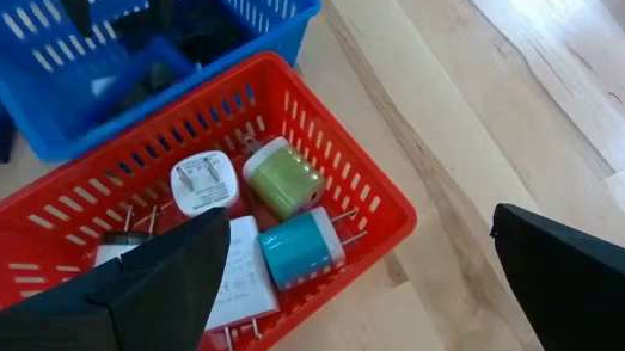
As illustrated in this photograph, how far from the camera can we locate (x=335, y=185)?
204mm

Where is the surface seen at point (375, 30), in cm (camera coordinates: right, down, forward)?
(4.5, -10.4, 27.2)

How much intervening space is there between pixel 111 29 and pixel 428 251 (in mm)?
241

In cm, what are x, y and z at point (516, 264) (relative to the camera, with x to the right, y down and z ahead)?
(5.1, 2.2, 9.4)

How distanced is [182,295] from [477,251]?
0.18 meters

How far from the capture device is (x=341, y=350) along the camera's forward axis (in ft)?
0.64

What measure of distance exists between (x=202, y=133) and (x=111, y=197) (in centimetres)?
5.4

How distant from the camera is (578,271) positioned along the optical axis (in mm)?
74

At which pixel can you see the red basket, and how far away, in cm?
[348,192], 19.6 cm

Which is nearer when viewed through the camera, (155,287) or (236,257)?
(155,287)

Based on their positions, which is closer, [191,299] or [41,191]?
[191,299]

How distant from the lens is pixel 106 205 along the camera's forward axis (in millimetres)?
200

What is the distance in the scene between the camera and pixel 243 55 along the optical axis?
19.3 cm

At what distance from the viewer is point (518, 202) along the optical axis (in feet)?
0.72

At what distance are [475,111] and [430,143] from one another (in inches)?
1.55

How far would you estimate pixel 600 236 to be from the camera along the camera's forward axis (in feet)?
0.70

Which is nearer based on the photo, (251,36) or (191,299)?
(191,299)

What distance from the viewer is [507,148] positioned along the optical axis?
0.767 ft
